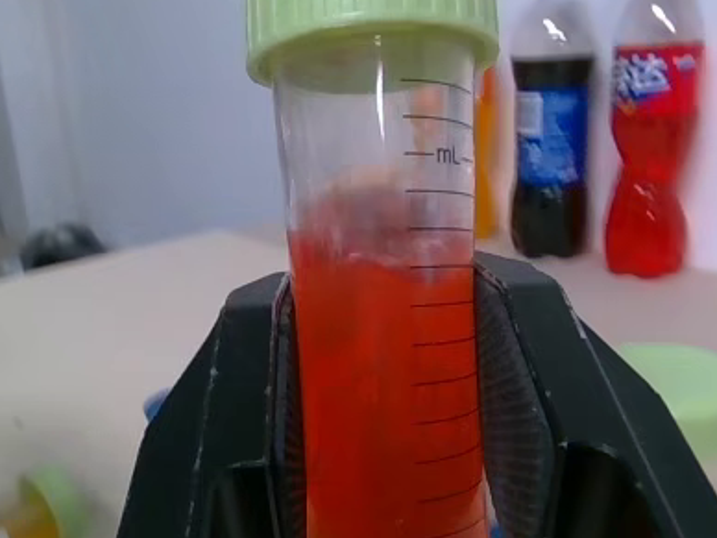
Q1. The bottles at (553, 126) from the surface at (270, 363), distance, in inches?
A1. 22.6 in.

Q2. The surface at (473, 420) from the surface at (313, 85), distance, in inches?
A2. 1.8 in.

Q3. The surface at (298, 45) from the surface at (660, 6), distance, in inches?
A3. 21.2 in.

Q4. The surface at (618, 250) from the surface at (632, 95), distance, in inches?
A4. 4.8 in.

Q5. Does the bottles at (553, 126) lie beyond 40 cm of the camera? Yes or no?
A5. Yes.

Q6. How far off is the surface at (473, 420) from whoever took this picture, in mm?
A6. 95 mm.

